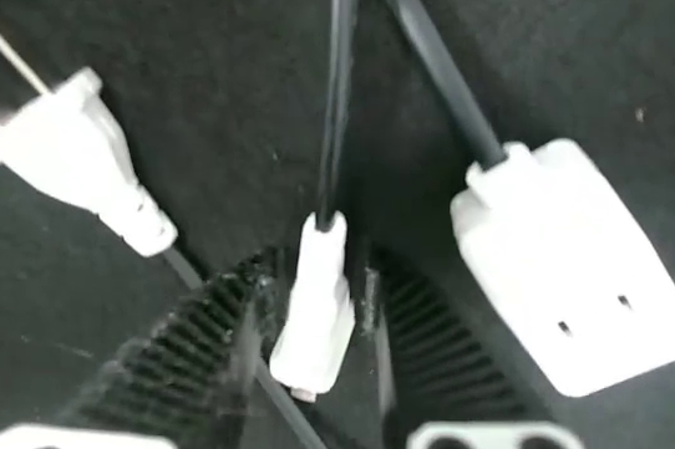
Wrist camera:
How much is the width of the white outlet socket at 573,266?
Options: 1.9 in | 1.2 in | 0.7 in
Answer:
1.2 in
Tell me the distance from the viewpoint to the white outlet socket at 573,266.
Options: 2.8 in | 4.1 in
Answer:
4.1 in
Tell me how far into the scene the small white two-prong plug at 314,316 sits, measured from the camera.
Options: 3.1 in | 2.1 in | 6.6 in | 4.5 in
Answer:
4.5 in
